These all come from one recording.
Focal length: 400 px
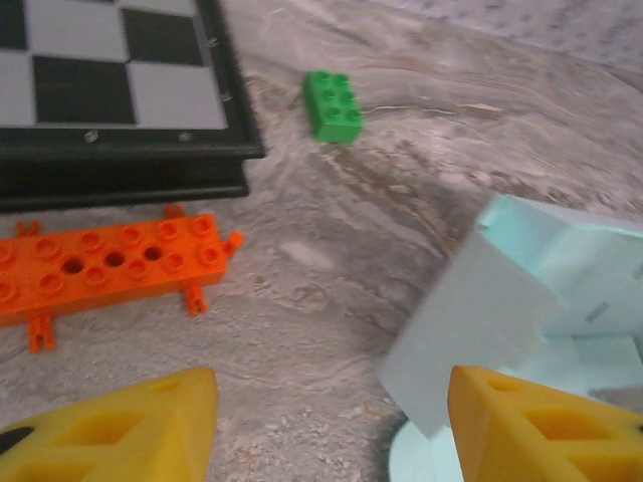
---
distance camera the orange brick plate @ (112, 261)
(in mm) About 180 millimetres from the camera.
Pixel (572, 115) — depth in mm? Somewhere near 454 millimetres.
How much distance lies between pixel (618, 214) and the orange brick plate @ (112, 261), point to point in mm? About 458 millimetres, straight-line.
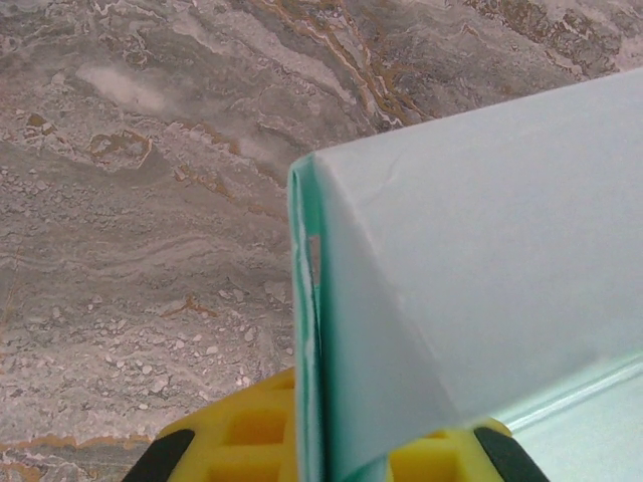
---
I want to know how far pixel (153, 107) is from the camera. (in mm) Pixel (153, 107) sits about 162 millimetres away.
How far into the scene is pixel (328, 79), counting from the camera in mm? 189 millimetres.
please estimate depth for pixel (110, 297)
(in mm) Roughly 149 millimetres from the viewpoint.
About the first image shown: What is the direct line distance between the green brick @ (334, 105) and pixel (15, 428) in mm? My estimate is 249 millimetres.
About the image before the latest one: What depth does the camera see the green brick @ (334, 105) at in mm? Depth: 272 millimetres.
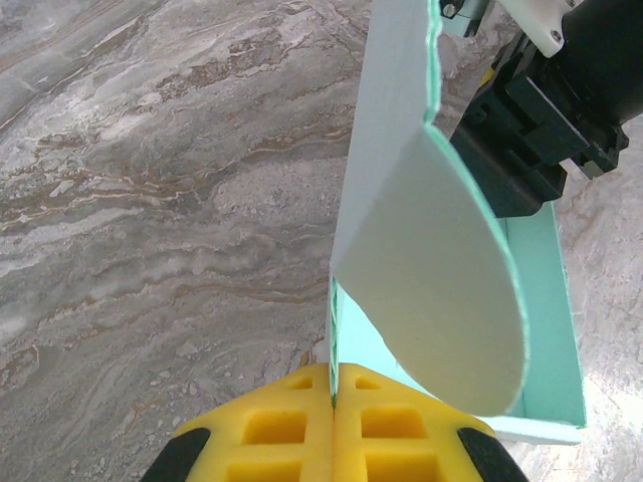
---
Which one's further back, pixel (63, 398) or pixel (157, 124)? Pixel (157, 124) is farther.
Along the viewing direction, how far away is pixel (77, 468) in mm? I'd estimate 179 millimetres.
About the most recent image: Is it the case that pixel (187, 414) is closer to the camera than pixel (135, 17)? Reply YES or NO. YES
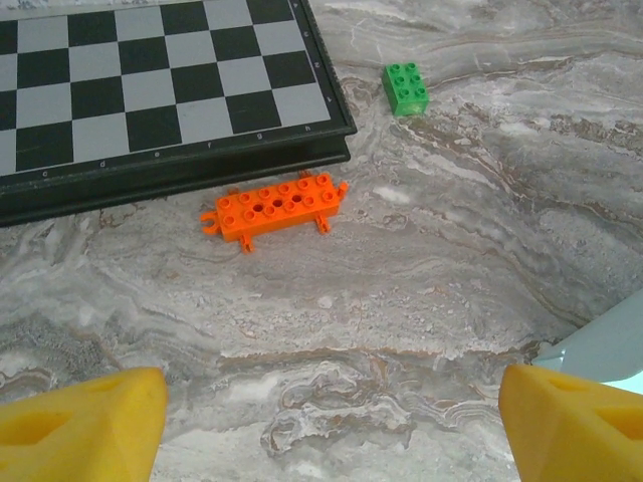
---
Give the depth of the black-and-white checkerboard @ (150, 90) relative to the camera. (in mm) 324 millimetres.
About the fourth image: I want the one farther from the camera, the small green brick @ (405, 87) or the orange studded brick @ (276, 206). It would be the small green brick.
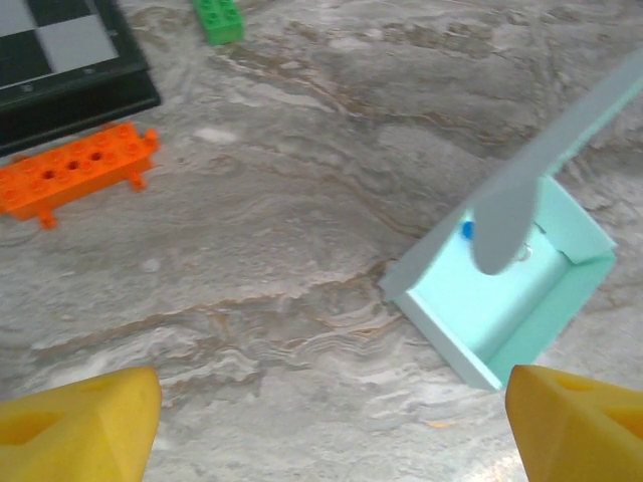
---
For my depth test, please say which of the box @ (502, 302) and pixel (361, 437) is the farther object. The box @ (502, 302) is farther.
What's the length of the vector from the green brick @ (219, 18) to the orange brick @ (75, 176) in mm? Close to 174 millimetres.
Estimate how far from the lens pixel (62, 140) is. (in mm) About 293 millimetres from the camera.
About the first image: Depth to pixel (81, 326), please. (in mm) Depth: 175 millimetres.
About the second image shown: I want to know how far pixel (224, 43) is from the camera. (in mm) Its depth is about 175 millimetres.
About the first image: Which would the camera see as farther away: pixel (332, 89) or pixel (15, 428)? That would be pixel (332, 89).
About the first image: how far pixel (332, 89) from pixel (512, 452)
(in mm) Around 257 millimetres, point to point.
